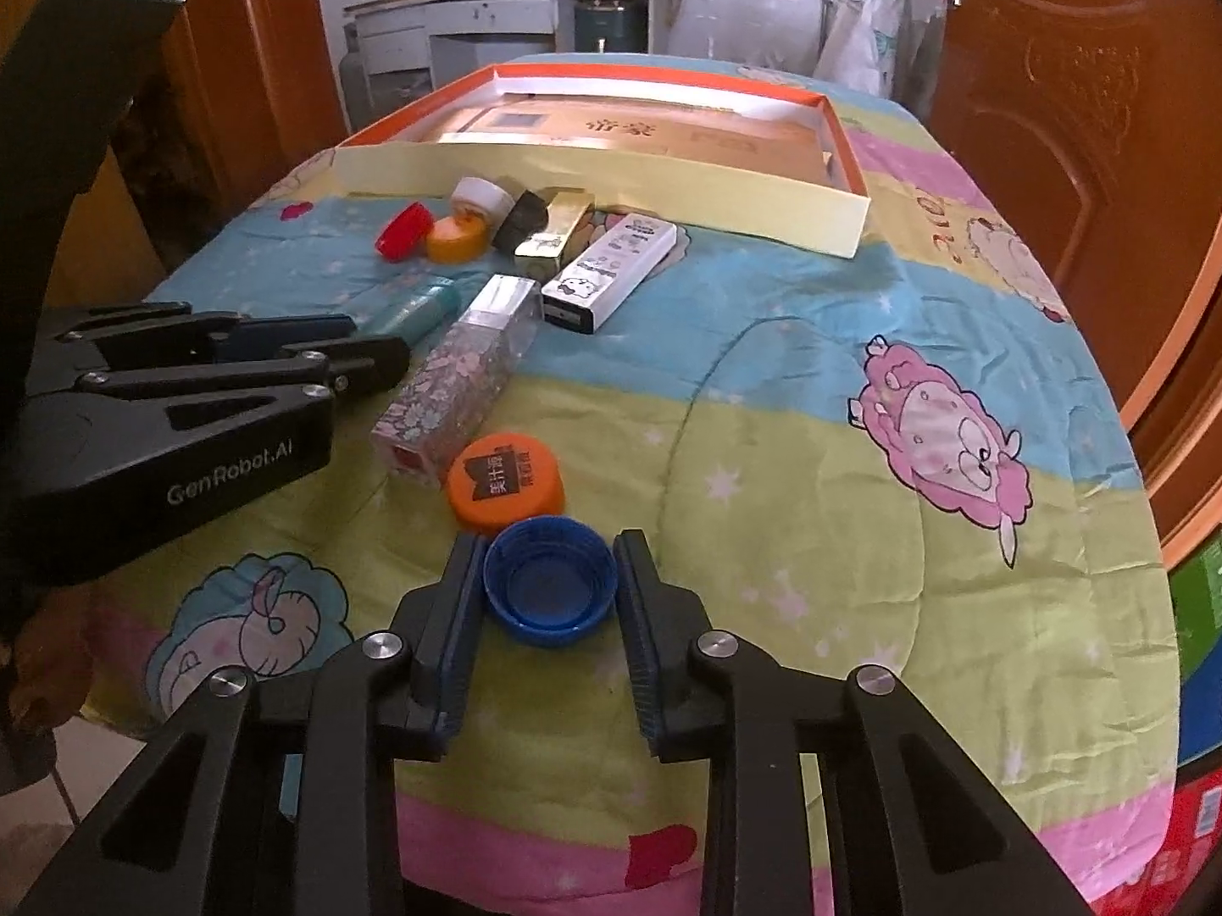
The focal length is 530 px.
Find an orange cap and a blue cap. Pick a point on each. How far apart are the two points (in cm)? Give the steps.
Orange cap: at (505, 478), depth ≈ 13.3 cm
Blue cap: at (547, 569), depth ≈ 11.2 cm
Difference across the image ≈ 2.1 cm
Depth difference = 13.3 - 11.2 = 2.1 cm
Total distance = sqrt(difference across the image^2 + depth difference^2) = sqrt(2.1^2 + 2.1^2) = 3.0 cm
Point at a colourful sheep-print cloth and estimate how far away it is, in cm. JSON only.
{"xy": [882, 458], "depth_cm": 14.2}
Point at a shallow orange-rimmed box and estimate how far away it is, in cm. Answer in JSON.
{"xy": [402, 156], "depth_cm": 26.5}
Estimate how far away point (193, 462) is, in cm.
7.7
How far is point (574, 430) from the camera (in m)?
0.16
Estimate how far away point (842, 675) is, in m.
0.10
